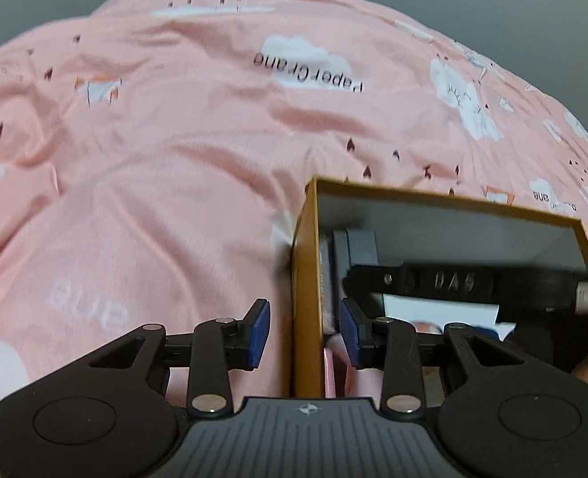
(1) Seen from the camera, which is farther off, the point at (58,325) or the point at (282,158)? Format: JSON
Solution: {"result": "point at (282,158)"}
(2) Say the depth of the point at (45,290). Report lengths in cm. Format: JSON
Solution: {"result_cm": 14.4}
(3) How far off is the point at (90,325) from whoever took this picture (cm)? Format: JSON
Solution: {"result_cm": 14.3}
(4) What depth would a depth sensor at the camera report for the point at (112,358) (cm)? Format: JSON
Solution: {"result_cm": 7.9}
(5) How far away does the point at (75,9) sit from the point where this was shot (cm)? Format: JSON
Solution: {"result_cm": 98.4}
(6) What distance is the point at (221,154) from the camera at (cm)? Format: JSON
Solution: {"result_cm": 26.9}
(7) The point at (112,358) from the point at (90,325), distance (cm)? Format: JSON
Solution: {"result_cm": 8.4}
